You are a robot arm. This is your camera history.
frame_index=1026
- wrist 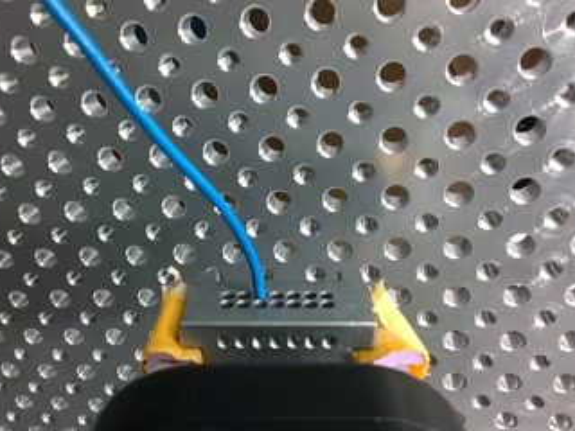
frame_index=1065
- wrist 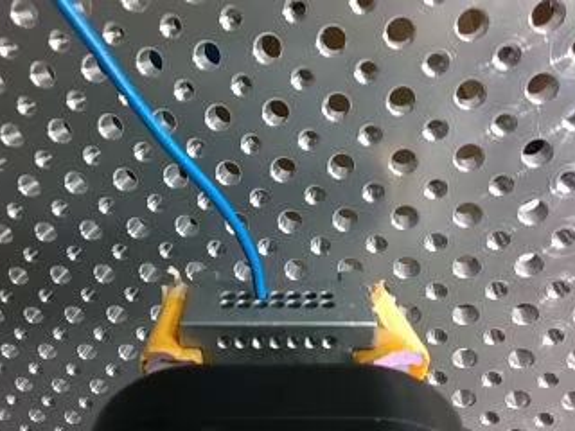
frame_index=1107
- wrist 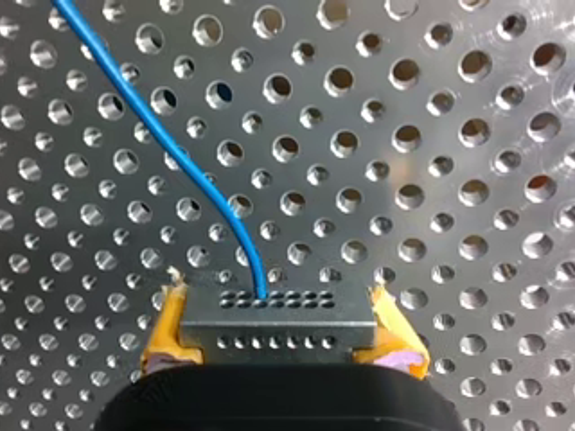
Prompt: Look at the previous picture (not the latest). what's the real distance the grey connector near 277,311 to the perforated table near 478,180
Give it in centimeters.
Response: Looks like 10 cm.

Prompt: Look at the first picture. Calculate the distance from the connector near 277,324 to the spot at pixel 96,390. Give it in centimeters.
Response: I get 17 cm.

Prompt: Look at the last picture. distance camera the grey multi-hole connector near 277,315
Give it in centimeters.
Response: Depth: 11 cm.

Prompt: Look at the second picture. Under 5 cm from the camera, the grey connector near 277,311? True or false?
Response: false

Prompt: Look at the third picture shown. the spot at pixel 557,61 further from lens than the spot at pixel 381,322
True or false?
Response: true

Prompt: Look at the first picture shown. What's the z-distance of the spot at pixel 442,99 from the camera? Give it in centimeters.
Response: Roughly 17 cm.

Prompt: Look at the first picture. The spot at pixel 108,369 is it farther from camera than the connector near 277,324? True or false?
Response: true

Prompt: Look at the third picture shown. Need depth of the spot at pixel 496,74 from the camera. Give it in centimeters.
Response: About 17 cm from the camera.

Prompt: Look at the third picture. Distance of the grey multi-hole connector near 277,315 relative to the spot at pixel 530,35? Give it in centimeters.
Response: I get 11 cm.

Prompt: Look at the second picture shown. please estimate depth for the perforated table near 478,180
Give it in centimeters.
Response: It's about 18 cm away.

